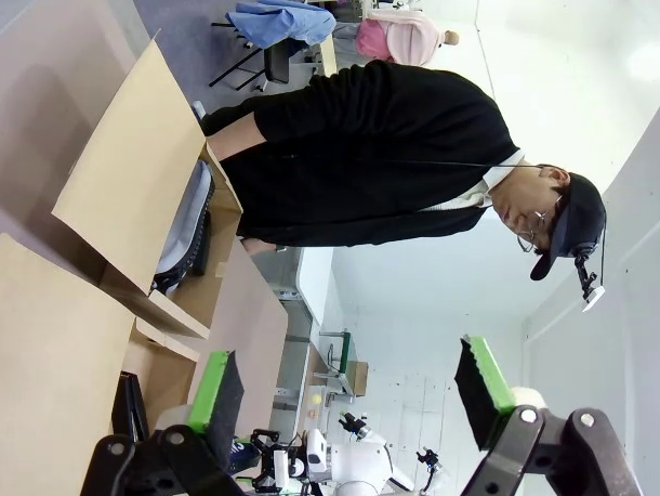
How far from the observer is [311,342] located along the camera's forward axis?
208.5 cm

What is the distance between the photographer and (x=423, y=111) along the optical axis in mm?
680

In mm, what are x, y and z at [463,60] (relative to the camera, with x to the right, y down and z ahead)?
(1205, -1698, 3129)

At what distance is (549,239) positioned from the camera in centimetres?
69.4

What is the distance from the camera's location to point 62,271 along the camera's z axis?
0.291m

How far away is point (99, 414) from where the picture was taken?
12.93 inches

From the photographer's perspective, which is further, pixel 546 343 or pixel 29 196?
pixel 546 343

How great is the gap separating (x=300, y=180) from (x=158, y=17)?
130.6 cm

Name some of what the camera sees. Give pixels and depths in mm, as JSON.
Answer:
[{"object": "box lid", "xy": [43, 356], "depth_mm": 262}]

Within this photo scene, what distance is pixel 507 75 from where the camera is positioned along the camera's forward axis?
2.970 m

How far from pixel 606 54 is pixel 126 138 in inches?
160.23

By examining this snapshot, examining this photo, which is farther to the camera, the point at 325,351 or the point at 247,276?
the point at 325,351

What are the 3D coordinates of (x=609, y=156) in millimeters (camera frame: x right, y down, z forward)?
(2252, -746, 2538)

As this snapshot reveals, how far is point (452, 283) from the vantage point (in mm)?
3604

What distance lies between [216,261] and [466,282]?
327.0 cm

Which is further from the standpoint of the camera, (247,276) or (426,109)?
(247,276)

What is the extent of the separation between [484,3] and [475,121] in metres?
3.027

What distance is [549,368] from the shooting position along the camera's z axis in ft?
9.923
